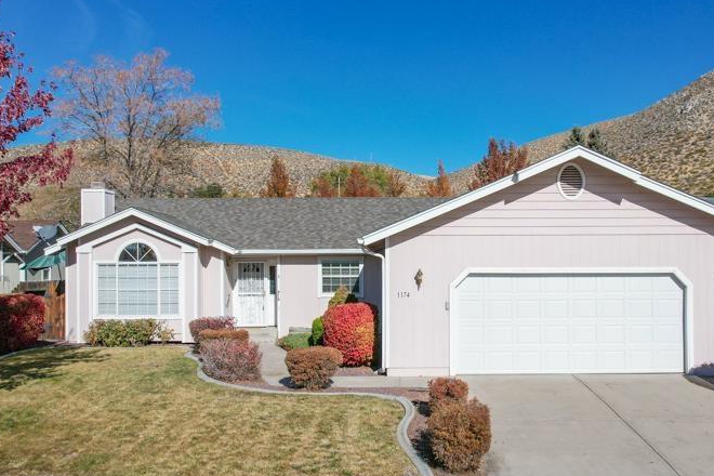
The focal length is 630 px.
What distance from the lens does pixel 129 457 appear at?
875 cm

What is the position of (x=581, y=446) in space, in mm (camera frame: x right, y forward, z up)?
(3318, 8950, -3078)

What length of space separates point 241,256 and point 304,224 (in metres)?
2.89

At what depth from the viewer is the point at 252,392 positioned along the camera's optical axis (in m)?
11.9

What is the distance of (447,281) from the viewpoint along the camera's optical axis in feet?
43.8

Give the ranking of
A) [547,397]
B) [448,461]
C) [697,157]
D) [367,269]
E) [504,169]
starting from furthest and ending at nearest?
1. [697,157]
2. [504,169]
3. [367,269]
4. [547,397]
5. [448,461]

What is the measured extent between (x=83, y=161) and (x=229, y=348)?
3375 cm

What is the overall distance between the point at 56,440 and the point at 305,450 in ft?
12.3

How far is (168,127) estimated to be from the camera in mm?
42339

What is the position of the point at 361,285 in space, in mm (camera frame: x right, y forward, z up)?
(184, 20718, -1567)

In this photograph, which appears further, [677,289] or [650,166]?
[650,166]

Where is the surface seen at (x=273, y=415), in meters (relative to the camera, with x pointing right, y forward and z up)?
(-1.37, 10.34, -2.94)

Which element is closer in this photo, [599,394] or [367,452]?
[367,452]

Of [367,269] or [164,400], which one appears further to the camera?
[367,269]

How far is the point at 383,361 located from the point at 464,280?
2.49m

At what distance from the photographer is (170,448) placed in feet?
29.6

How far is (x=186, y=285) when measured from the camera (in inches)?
757

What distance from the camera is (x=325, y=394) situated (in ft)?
37.9

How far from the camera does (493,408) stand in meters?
10.7

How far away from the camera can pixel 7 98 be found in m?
10.3

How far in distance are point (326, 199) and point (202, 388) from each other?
15200 millimetres

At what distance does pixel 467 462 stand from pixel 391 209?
17.4 meters

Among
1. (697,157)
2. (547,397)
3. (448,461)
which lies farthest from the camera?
(697,157)
